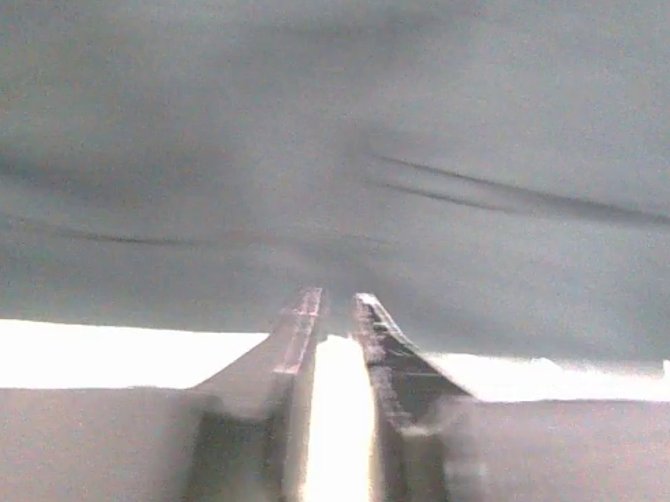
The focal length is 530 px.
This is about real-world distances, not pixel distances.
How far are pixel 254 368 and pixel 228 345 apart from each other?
0.502 feet

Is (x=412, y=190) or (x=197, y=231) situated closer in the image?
(x=197, y=231)

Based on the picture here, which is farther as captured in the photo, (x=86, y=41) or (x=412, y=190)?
(x=412, y=190)

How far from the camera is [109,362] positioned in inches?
8.99

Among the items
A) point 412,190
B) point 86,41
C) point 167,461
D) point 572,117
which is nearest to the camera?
point 167,461

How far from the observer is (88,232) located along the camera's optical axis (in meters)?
0.211

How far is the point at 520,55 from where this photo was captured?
26.1 centimetres

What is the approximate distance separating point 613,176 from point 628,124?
3.0 cm

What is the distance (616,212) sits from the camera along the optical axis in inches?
11.83

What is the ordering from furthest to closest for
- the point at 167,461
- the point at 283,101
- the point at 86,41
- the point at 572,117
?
the point at 572,117
the point at 283,101
the point at 86,41
the point at 167,461

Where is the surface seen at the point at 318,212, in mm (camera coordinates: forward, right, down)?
(241, -7, -18)

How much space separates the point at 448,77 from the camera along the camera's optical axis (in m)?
0.250

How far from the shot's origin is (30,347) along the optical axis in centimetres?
21.8

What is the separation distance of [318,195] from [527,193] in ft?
0.377

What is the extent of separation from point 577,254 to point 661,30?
133 mm

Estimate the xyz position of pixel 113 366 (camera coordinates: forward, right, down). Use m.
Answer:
(0.229, -0.094, 0.049)

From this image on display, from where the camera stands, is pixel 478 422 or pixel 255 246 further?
pixel 255 246

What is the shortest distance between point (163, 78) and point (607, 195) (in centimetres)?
24.2

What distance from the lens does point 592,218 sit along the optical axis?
0.969 feet

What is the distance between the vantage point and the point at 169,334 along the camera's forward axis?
0.766 feet

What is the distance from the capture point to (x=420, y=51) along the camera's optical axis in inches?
9.57

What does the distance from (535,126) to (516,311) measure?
0.099 meters

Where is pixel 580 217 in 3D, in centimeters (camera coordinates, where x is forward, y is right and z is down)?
(29.2, 13.7, -1.9)
